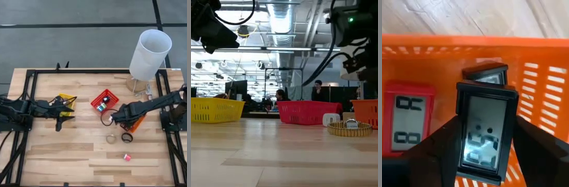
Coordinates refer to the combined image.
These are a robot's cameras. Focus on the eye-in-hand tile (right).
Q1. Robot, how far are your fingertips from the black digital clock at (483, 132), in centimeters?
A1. 1.0

